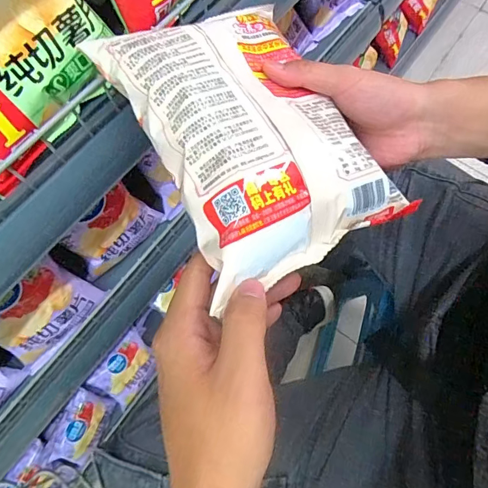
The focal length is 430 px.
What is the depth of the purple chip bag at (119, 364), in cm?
78.5
